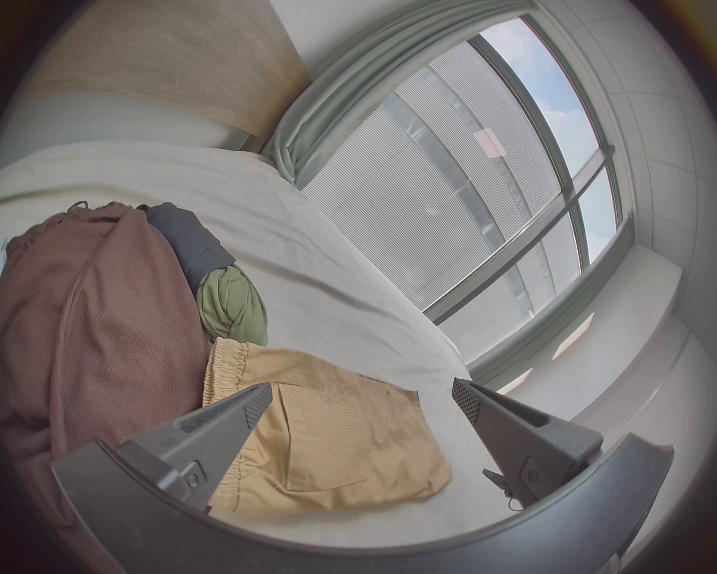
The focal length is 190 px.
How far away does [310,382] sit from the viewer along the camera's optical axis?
237 mm

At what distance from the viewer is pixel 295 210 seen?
71.5cm

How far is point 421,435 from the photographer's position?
34.8cm

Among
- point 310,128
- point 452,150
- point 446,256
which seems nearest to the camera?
point 310,128

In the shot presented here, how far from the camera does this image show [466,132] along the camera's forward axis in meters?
0.907

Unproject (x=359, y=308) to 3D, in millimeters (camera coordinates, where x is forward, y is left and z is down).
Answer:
(572, -4, 61)

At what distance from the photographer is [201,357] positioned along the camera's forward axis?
158 millimetres

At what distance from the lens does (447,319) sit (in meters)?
1.434

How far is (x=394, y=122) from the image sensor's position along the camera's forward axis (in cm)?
90.6

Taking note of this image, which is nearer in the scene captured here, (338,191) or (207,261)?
(207,261)

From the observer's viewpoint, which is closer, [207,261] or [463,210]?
[207,261]

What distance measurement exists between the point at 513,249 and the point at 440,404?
1.271 m

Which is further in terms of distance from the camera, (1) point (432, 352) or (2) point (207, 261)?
(1) point (432, 352)

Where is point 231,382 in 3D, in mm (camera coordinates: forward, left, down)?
(150, 119, 89)

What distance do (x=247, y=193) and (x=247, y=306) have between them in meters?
0.435

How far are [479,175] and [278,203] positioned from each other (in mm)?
1238

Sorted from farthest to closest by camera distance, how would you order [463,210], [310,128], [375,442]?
[463,210], [310,128], [375,442]

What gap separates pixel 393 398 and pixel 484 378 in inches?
70.30

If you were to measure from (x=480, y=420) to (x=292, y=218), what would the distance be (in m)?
0.699

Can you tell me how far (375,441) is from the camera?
0.246 meters

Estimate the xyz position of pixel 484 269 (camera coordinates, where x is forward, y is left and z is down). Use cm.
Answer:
(130.2, -95.6, -13.5)

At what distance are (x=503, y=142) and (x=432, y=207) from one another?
71.6 cm

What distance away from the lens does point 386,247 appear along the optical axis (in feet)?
4.164
